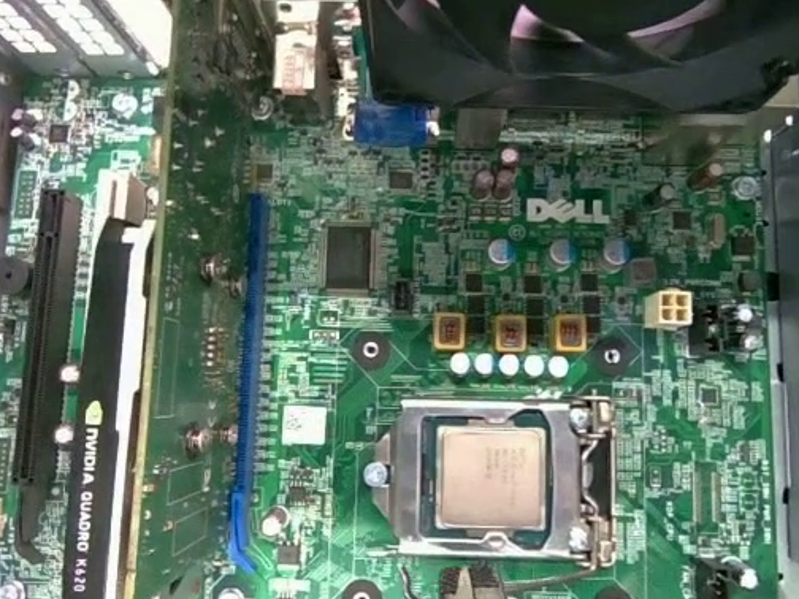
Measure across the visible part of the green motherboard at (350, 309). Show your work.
Real size ~ 24.2 cm
Opposite edges: (0, 319), (764, 298)
Size in the image = sqrt((764 - 0)**2 + (319 - 298)**2) = 764 px
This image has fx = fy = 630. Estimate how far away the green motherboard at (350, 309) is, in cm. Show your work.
Depth = focal length * real size / size in the image = 630 * 24.2 / 764 = 20.0 cm
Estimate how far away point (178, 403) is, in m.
0.137
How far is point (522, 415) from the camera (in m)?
0.189
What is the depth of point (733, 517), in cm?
19.0
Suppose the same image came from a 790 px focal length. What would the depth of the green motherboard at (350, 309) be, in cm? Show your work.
Depth = focal length * real size / size in the image = 790 * 24.2 / 764 = 25.0 cm
